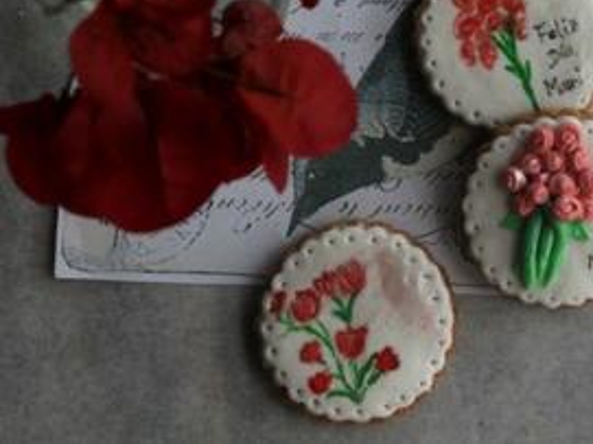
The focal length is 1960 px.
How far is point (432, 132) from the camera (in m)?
0.716
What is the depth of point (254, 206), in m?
0.711
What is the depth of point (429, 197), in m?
0.713
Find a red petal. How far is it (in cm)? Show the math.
Position in the image: (193, 145)
Edge pixels: (180, 84), (202, 202)
Span in pixels = sqrt((202 - 180)^2 + (202 - 84)^2) = 120 px
Actual span: about 3.2 cm
Depth = focal length * actual span / span in pixels = 1960 * 3.2 / 120 = 52.3 cm
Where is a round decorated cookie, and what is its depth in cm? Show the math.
Position in the image: (357, 322)
Edge pixels: (318, 414), (394, 232)
Span in pixels = sqrt((394 - 318)^2 + (414 - 232)^2) = 197 px
Actual span: about 7.0 cm
Depth = focal length * actual span / span in pixels = 1960 * 7.0 / 197 = 69.6 cm
